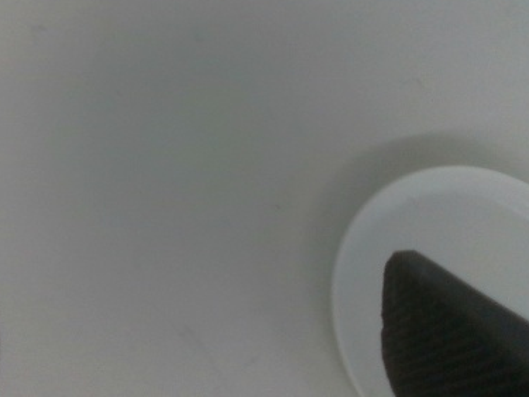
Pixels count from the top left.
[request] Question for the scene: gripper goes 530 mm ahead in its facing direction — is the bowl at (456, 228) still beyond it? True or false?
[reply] False.
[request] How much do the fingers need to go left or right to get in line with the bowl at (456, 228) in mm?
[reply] Right 187 mm.
